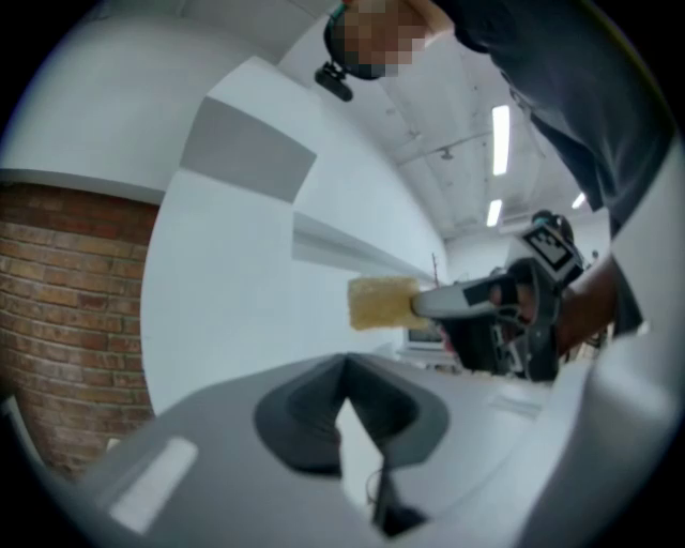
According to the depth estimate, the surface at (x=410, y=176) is 223.7 centimetres from the camera.
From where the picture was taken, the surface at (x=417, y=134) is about 152.0 centimetres away.
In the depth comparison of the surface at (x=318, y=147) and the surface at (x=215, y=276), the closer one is the surface at (x=215, y=276).
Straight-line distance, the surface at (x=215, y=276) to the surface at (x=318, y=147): 84.9 centimetres.
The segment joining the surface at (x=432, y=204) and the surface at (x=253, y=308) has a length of 364.4 centimetres.
